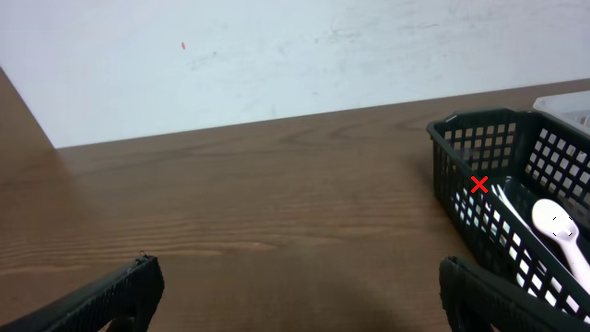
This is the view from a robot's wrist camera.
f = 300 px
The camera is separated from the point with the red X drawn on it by 9.2 inches.
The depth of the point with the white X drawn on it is 11.0 inches.
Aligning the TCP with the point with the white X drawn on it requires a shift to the right.
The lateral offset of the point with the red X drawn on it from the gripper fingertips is 5.6 inches to the right.
